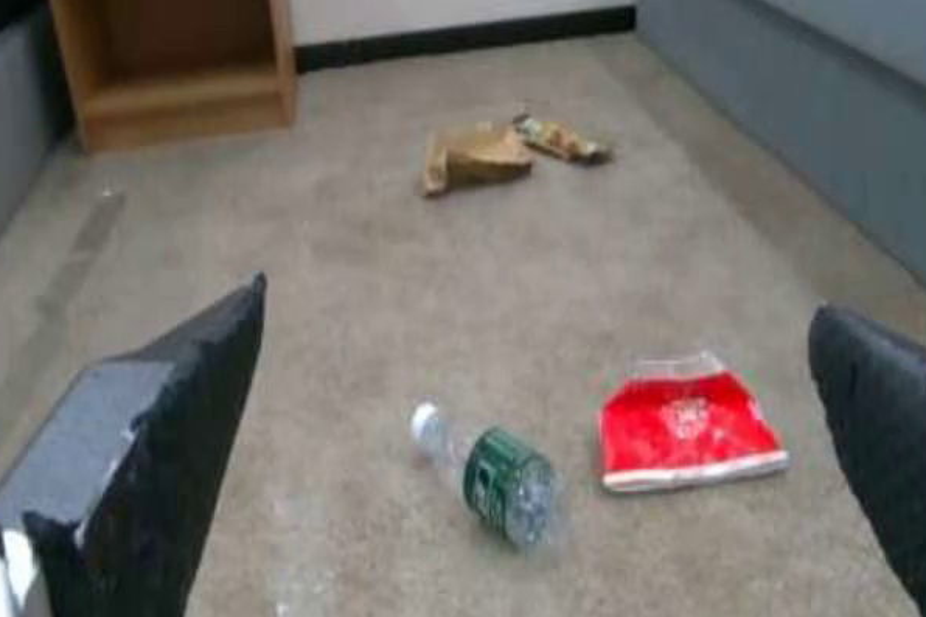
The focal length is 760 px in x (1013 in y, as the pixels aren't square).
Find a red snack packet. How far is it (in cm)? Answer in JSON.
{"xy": [685, 428], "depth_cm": 70.9}
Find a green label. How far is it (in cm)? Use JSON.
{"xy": [499, 459], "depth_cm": 63.9}
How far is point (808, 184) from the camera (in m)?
1.176
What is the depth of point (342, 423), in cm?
79.2
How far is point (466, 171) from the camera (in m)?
1.213
